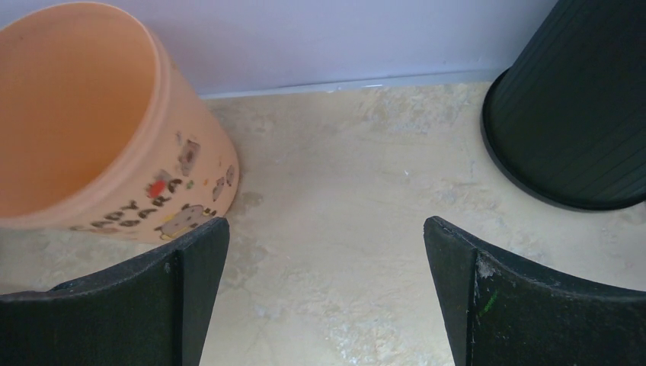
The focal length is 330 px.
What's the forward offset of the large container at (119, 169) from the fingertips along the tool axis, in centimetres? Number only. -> 10.8
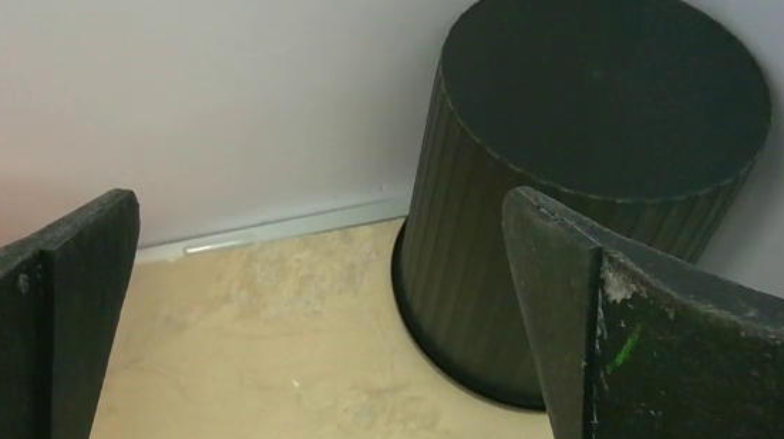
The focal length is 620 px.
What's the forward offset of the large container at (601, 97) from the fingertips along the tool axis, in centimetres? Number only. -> 15.1
